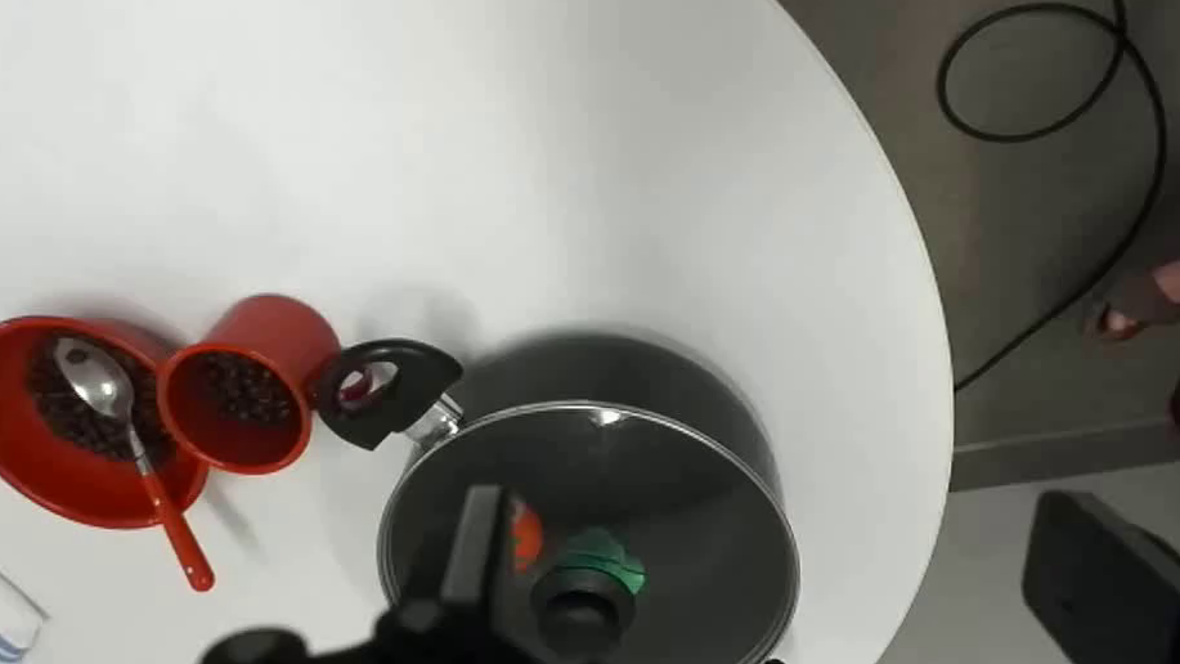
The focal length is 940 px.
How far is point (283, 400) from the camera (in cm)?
58.6
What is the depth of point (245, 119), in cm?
53.3
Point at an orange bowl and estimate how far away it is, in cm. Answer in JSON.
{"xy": [76, 483], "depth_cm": 64.5}
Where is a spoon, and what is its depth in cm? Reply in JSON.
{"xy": [93, 373], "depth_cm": 61.5}
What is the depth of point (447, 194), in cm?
55.0
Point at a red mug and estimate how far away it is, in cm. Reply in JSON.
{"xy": [270, 331], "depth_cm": 55.5}
